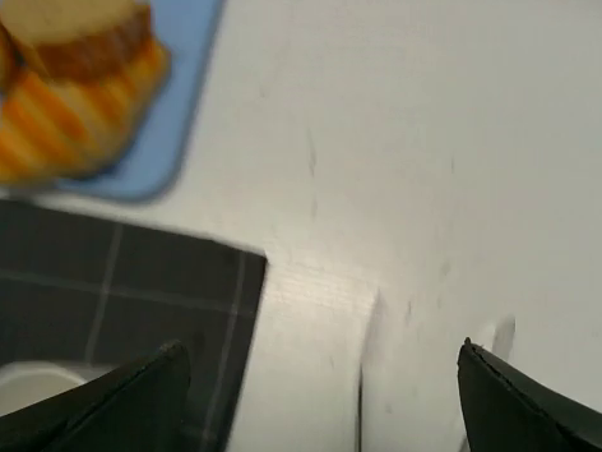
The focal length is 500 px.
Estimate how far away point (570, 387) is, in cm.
35.7
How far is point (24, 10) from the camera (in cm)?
31.4
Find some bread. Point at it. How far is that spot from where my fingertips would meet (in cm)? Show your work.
Where the fingertips would meet: at (323, 354), depth ≈ 14.9 cm
Bread: at (70, 128), depth ≈ 32.0 cm
Ahead = object depth - fingertip depth = 32.0 - 14.9 = 17.1 cm
Right of the fingertips ≈ -17.1 cm
Down from the fingertips ≈ -12.7 cm
Distance = sqrt(ahead^2 + right^2 + down^2) = sqrt(17.1^2 + (-17.1)^2 + (-12.7)^2) = 27.3 cm
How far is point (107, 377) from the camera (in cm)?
11.1
